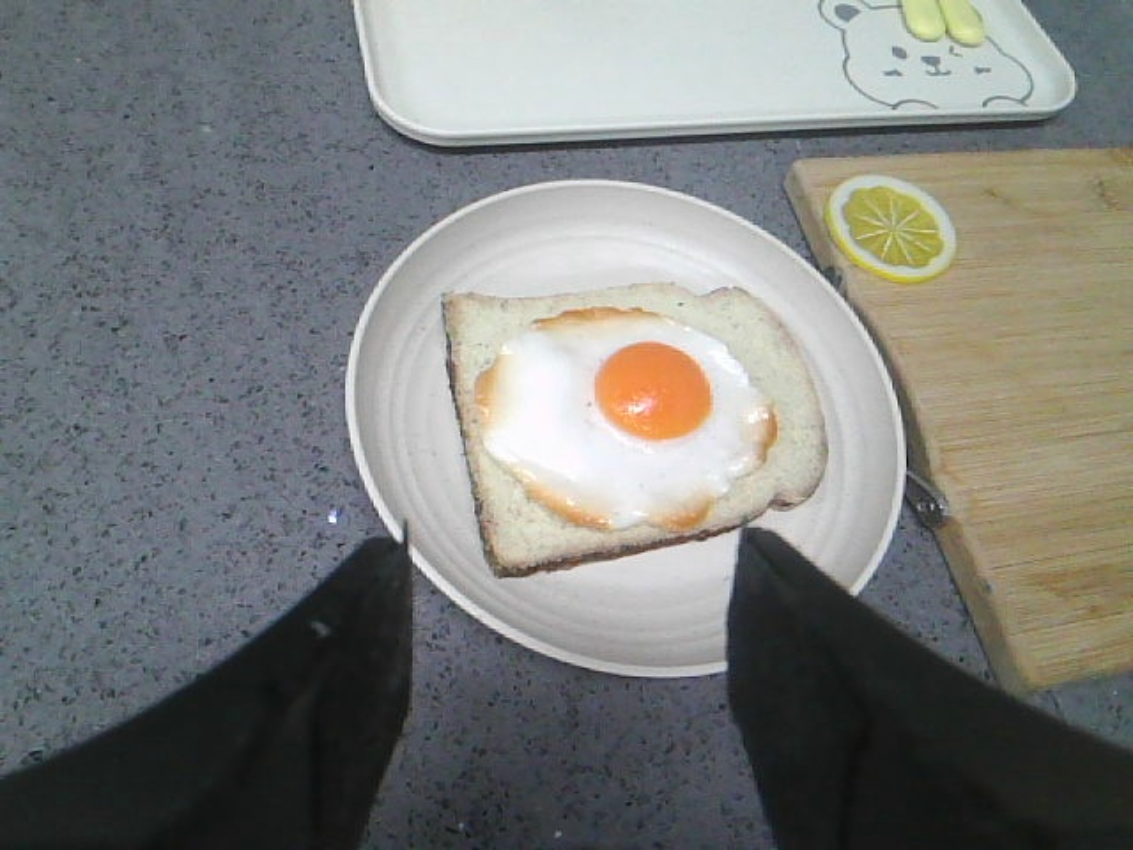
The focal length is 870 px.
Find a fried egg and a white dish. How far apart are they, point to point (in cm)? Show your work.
Fried egg: at (624, 415), depth ≈ 29.9 cm
White dish: at (462, 71), depth ≈ 41.1 cm
Gap in the image plane ≈ 17.2 cm
Depth gap = 41.1 − 29.9 = 11.2 cm
Straight-line distance = √(gap in the image plane² + depth gap²) = √(17.2² + 11.2²) = 20.5 cm
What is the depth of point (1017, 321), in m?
0.371
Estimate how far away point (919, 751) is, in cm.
7.1
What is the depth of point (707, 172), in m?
0.407
